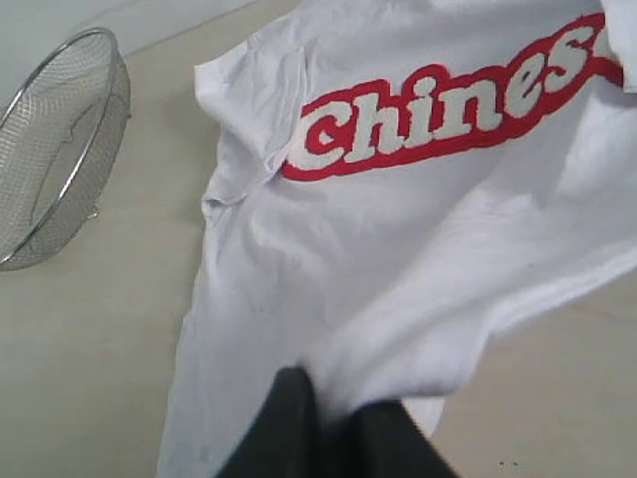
> For this image, determine the depth of the spot at pixel <418, 20>. Answer in centimetres. Number only.
52.5
> The spot at pixel <0, 274> to the spot at pixel <555, 317>, how far (centimetres)? Number only.
61.3
> Depth to the spot at pixel <555, 317>, please. Answer in centimetres. Number only.
36.4
> Let me know the depth of the spot at pixel <0, 274>. Answer in centimetres. Number only.
75.6
> Work out how much farther the spot at pixel <113, 42> lies from the camera than the spot at pixel <589, 353> does. Answer in centimetres. Number only.
38.2
> Guess how far the spot at pixel <322, 177> is from the lens. Answer in centimetres. Number only.
50.9
> What is the direct line distance between the spot at pixel <418, 20> and the spot at pixel <113, 42> (centimetres)? Number only.
35.8
> I need to know if the spot at pixel <201, 348> is closer than 80 cm to the camera. Write 1 for yes and 0 for no.
1
